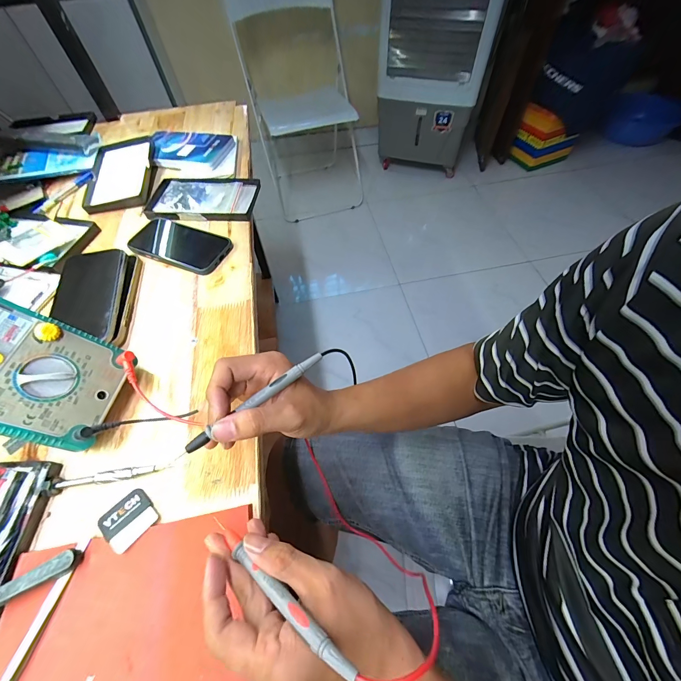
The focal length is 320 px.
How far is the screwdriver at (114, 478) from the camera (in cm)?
30.3
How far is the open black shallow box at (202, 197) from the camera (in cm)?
54.0
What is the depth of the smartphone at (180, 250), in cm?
48.1
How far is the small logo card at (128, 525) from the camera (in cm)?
28.1
